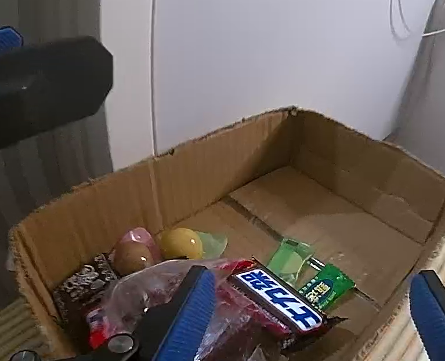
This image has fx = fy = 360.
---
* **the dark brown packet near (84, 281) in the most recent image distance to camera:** 20.0 cm
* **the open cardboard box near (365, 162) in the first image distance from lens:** 26.2 cm
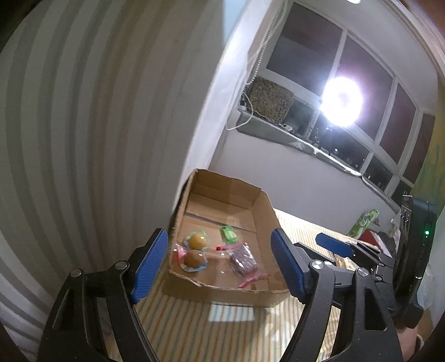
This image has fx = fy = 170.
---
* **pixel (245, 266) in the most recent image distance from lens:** 21.9 cm
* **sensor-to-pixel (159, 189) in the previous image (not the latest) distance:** 23.9 cm
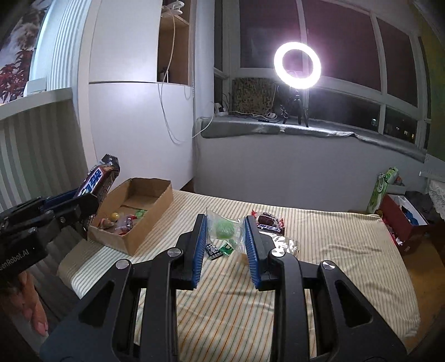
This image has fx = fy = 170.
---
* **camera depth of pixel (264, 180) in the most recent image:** 89.5 cm
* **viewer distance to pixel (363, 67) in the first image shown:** 44.6 cm
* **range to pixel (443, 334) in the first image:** 7.0 cm
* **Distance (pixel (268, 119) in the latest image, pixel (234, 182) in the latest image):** 43.7 cm
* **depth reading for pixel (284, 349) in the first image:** 17.1 cm
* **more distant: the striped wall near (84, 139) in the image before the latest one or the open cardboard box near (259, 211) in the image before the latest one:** the open cardboard box
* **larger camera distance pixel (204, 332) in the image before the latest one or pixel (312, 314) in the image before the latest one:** pixel (204, 332) in the image before the latest one
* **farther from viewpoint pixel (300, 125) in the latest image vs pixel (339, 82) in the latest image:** pixel (339, 82) in the latest image
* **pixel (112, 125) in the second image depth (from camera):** 17.5 cm
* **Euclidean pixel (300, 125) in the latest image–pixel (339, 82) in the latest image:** 92.0 cm
